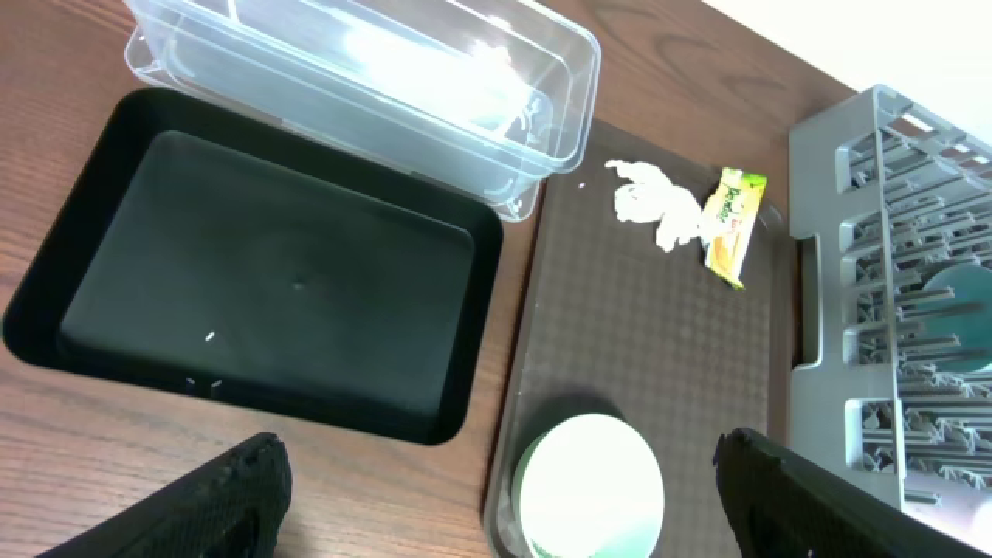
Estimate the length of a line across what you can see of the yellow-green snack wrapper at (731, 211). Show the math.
Actual size ≈ 11.4 cm
Opposite edges: (717, 273), (741, 170)
Size in the image = √((741 − 717)² + (273 − 170)²) = 106 px
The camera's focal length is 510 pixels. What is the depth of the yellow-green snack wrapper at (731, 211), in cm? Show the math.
Distance from the camera = focal length × actual size / size in the image = 510 × 11.4 / 106 = 54.8 cm
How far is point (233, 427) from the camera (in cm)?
33.2
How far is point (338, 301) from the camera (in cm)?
37.3
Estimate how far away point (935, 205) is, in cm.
60.9
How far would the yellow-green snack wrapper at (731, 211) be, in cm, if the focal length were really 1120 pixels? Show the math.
Distance from the camera = focal length × actual size / size in the image = 1120 × 11.4 / 106 = 120.5 cm
